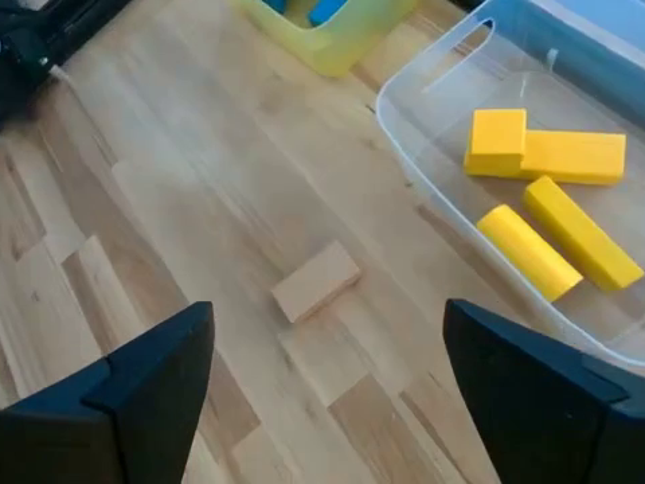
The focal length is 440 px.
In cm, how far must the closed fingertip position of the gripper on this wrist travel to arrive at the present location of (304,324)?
21.2

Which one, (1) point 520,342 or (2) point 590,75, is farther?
(2) point 590,75

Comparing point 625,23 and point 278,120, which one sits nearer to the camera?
point 625,23

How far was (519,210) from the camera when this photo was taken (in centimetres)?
30.3

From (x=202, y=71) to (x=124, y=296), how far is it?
0.743ft

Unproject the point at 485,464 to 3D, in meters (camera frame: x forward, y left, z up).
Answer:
(0.264, -0.096, -0.132)

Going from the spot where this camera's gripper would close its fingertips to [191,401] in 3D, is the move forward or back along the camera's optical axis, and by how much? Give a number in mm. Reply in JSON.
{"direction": "back", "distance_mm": 22}

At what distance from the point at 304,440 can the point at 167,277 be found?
0.559ft

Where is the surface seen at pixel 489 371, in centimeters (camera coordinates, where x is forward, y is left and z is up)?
(8.8, -3.3, -2.5)

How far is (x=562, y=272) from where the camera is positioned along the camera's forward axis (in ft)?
0.84

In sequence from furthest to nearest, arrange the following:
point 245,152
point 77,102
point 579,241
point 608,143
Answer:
point 77,102 > point 245,152 > point 608,143 > point 579,241

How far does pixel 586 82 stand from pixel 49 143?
49.4cm

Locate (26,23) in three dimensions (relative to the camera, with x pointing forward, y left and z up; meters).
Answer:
(0.460, 0.332, 0.244)

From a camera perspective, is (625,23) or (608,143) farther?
(625,23)

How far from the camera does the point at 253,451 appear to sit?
29.8 cm

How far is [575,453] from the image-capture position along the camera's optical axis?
0.07 m

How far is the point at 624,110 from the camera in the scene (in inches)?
11.88

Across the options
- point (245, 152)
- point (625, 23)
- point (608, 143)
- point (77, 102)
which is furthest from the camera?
point (77, 102)

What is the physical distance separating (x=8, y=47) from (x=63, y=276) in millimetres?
267

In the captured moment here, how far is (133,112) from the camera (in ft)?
1.40

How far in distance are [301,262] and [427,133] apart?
0.450 ft

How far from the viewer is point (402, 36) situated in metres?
0.37

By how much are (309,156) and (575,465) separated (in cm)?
31.3

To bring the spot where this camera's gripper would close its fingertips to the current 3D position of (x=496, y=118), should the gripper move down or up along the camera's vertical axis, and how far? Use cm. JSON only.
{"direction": "up", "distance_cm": 9.5}

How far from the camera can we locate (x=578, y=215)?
0.27m

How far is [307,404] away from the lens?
0.30 m

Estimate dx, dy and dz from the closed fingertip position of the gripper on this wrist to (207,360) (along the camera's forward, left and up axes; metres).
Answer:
(-0.011, 0.029, -0.008)
